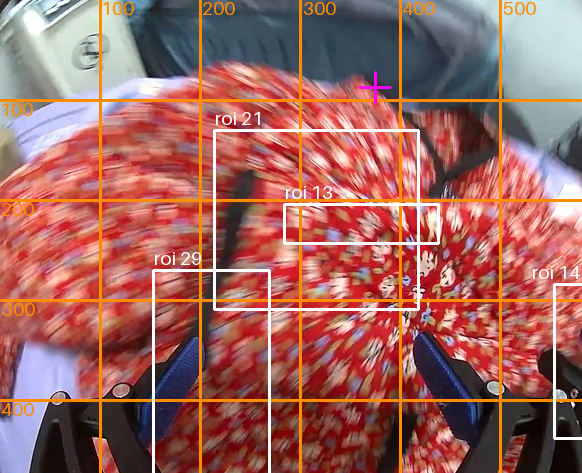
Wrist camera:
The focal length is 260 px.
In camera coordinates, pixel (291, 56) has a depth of 628 millimeters.
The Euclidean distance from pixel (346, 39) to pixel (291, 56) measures 185 millimeters.
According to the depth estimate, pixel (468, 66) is 402 millimeters from the camera.
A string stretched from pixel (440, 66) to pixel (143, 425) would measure 680 millimeters.
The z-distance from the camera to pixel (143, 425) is 57 millimeters.
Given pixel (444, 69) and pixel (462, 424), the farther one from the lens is pixel (444, 69).
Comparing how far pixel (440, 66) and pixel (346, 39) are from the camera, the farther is pixel (346, 39).
